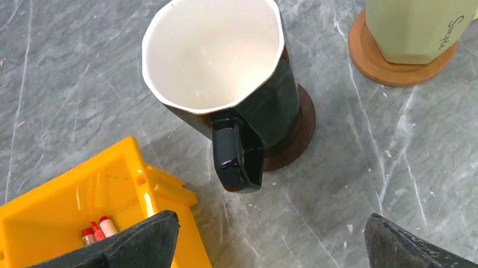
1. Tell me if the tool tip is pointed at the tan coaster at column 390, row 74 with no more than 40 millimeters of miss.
No
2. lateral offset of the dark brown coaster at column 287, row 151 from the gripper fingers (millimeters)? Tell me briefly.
From here, 8 millimeters right.
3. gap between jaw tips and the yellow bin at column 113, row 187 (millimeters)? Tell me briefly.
The gap is 164 millimeters.
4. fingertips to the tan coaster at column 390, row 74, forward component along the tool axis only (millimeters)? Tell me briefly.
Still 161 millimeters.
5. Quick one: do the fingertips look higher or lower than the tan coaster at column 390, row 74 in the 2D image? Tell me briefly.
The fingertips are lower in the 2D image.
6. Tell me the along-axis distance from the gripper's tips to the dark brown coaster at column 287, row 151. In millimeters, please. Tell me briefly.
109 millimeters forward.
